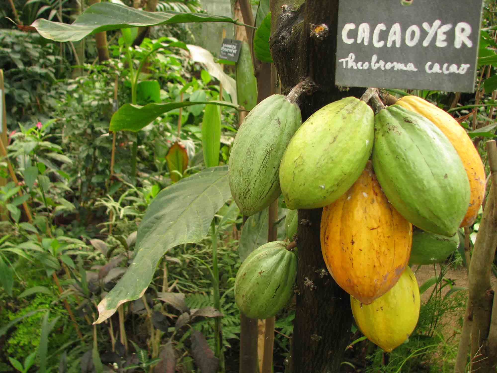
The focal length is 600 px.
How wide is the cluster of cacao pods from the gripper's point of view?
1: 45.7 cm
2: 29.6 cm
2: 29.6 cm
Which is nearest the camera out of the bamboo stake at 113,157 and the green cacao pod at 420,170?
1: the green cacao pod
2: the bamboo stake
1: the green cacao pod
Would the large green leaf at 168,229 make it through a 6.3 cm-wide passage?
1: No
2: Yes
1: No
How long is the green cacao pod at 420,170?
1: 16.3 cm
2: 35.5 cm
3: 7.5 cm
1: 16.3 cm
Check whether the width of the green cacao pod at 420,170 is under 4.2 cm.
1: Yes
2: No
2: No
